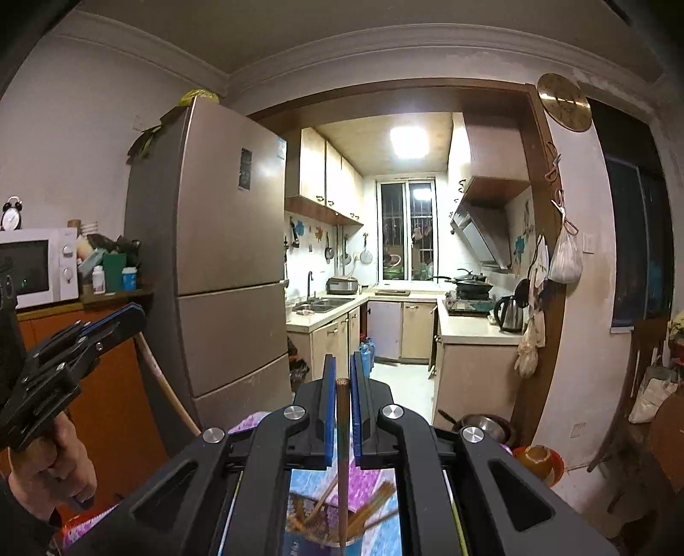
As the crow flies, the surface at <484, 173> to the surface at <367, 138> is one hundred thirty-six centimetres.
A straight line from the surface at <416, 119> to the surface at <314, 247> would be one hundred seventy-one centimetres long.
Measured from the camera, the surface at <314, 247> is two hundred eighty-eight centimetres away.
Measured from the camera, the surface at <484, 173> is one hundred nineteen centimetres away.
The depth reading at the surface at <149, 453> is seventy-two centimetres.
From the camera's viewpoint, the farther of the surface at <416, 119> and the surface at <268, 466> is the surface at <416, 119>.
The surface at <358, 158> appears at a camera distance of two hundred sixty-seven centimetres.
